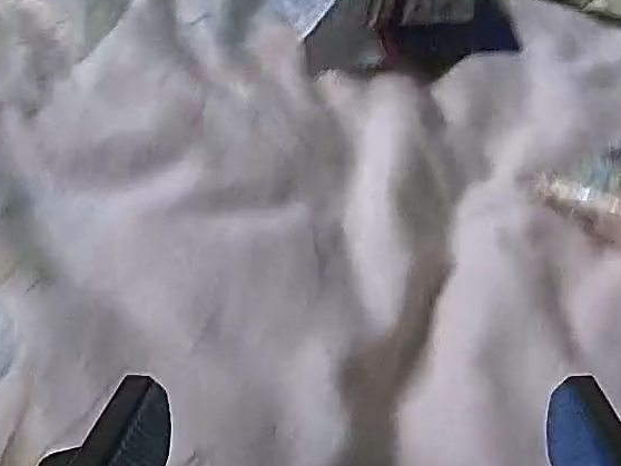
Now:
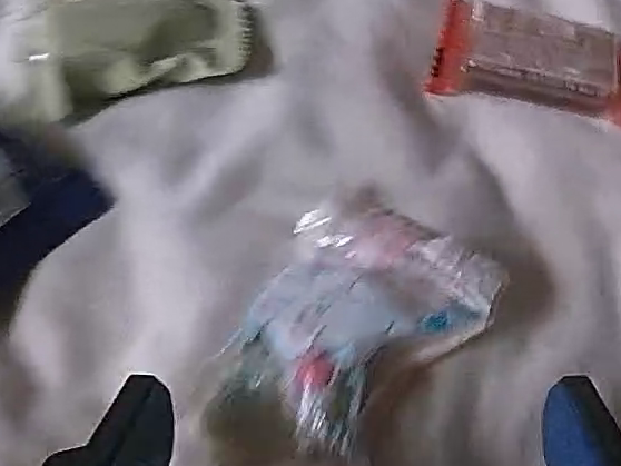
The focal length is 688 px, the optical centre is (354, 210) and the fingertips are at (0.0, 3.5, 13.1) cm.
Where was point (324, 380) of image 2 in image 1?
out of view
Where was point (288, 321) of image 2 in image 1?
out of view
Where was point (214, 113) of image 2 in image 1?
[594, 35]
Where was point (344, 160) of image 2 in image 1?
out of view
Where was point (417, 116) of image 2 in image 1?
out of view
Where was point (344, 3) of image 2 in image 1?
out of view
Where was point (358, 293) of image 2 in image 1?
out of view
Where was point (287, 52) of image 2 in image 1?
out of view
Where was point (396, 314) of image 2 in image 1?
out of view
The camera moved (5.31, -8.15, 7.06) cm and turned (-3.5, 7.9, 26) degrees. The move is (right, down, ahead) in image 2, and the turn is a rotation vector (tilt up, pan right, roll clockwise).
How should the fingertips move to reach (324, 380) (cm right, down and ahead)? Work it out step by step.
Same point in image 1: out of view, so can't triangulate
Depth ≈ 12.3 cm
Right of the camera = (x - centre x) * depth / focal length = (324 - 354) * 12.3 / 688 = -0.5 cm
Down from the camera = (y - centre y) * depth / focal length = (380 - 210) * 12.3 / 688 = 3.0 cm
From the fingertips = (right, down, depth) - fingertips = (-0.5, 3.0, 12.3) - (0.0, 3.5, 13.1) = (-0.5, -0.5, -0.8) cm
Is that point where the fingertips would close? yes
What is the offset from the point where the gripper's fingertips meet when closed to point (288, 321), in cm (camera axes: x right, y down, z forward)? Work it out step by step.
Same point in image 1: out of view, so can't triangulate
Depth ≈ 13.2 cm
Right of the camera = (x - centre x) * depth / focal length = (288 - 354) * 13.2 / 688 = -1.3 cm
Down from the camera = (y - centre y) * depth / focal length = (321 - 210) * 13.2 / 688 = 2.1 cm
From the fingertips = (right, down, depth) - fingertips = (-1.3, 2.1, 13.2) - (0.0, 3.5, 13.1) = (-1.3, -1.4, 0.1) cm
Is that point where the fingertips would close? maybe
